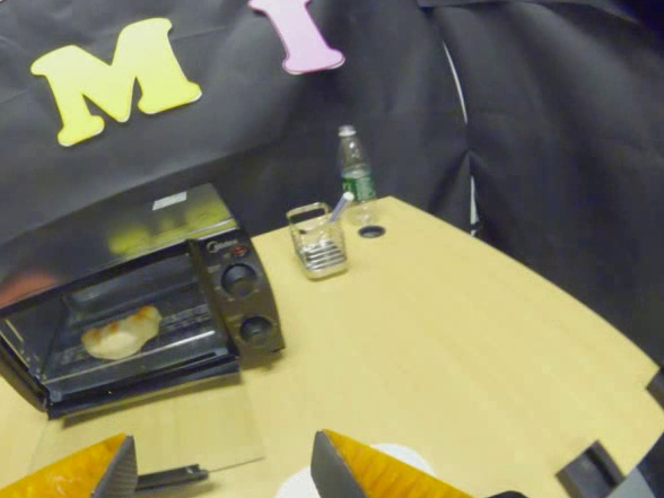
### Estimate the camera's range to the spot at pixel (69, 223). I need it in centimeters. Tell me briefly.
Roughly 65.8 cm.

### Tell me how far into the scene the spot at pixel (427, 68) sits, measured from the camera. I need it in centimeters. Tell me briefly.
Depth: 95.3 cm.

### Figure out whether the spot at pixel (202, 78) or the spot at pixel (73, 285) is nearer the camera. Answer in a sentence.
The closer one is the spot at pixel (73, 285).

### How far do you reckon the spot at pixel (202, 78) is from the spot at pixel (427, 68), in centimeters? Tell me briefly.
Roughly 65.9 cm.

### Estimate the distance from the camera to the spot at pixel (262, 291). I need it in centimeters. Tell me briefly.
Roughly 38.0 cm.

